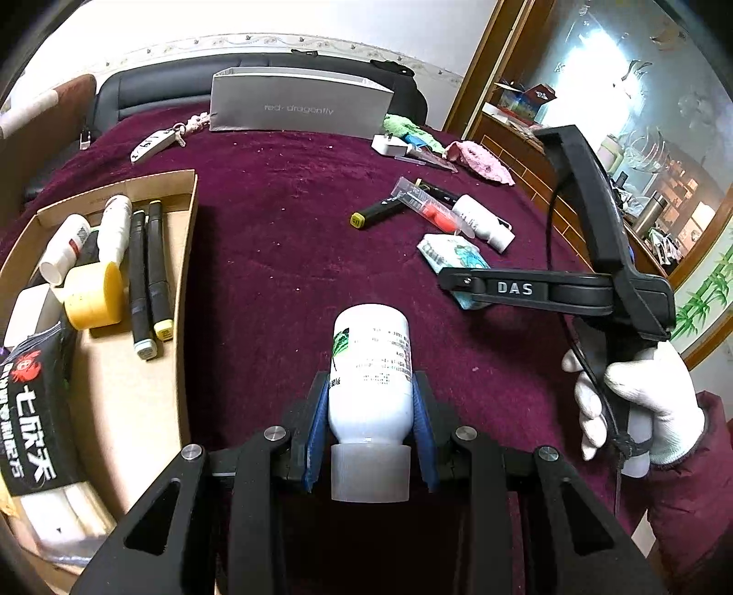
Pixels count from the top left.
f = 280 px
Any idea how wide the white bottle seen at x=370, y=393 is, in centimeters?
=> 3.2cm
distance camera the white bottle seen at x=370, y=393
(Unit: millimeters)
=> 98mm
